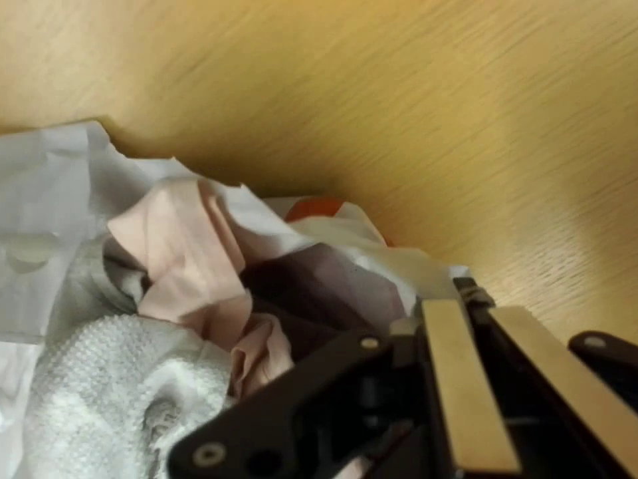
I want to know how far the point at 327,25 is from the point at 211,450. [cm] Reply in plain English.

Around 20.9 cm, point to point.

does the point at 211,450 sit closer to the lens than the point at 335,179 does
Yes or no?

Yes.

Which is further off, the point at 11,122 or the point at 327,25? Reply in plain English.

I'd go with the point at 11,122.

